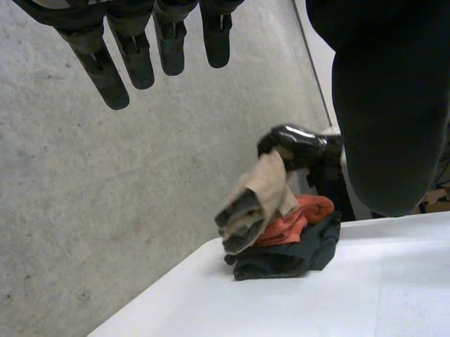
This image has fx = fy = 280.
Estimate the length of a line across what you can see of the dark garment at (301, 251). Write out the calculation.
True size ≈ 23.6 cm
Opposite edges: (235, 278), (338, 237)
Size in pixels = √((338 - 235)² + (278 - 237)²) = 111 px
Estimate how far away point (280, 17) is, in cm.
211.8
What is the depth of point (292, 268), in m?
0.517
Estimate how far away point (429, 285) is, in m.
0.384
